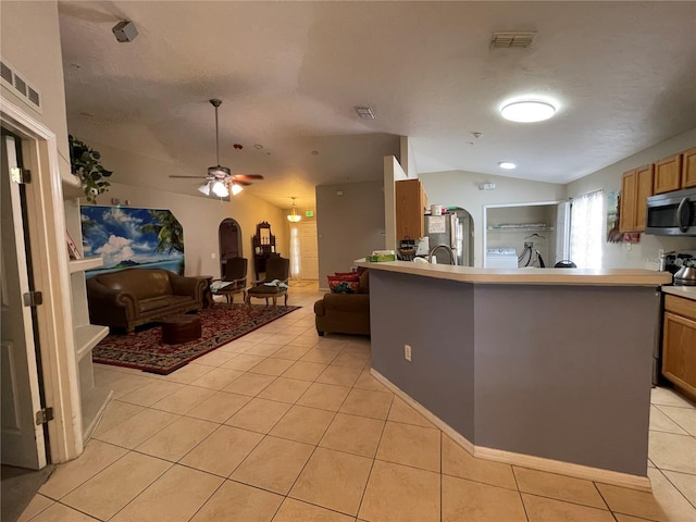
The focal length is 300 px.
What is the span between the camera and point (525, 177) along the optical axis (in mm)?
5660

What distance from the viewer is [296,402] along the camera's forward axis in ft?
8.00

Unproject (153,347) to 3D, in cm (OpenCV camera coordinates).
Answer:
(-248, 111, 378)

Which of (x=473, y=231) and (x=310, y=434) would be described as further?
(x=473, y=231)

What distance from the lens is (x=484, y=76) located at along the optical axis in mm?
2252

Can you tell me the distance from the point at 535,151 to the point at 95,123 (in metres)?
6.12

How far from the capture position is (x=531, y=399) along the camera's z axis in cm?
168

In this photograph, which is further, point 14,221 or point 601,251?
point 601,251

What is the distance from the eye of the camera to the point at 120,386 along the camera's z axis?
278cm

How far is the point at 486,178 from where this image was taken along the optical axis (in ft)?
19.6

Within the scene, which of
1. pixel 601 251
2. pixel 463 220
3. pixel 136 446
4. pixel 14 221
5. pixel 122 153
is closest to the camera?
pixel 14 221

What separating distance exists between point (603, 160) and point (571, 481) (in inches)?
160

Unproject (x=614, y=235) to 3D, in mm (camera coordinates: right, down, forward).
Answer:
(3552, -340, 3926)

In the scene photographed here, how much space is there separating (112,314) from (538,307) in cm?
532

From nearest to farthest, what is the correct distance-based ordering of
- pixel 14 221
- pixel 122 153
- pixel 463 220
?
pixel 14 221
pixel 122 153
pixel 463 220

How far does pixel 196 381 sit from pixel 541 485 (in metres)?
2.82

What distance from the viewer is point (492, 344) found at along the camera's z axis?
172 cm

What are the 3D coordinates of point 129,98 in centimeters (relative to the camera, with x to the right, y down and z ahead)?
(-260, -194, 352)

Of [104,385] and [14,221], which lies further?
[104,385]

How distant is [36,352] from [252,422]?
4.59 feet

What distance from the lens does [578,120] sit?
2.79m

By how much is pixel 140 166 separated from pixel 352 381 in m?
5.44

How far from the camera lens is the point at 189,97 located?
11.6 ft
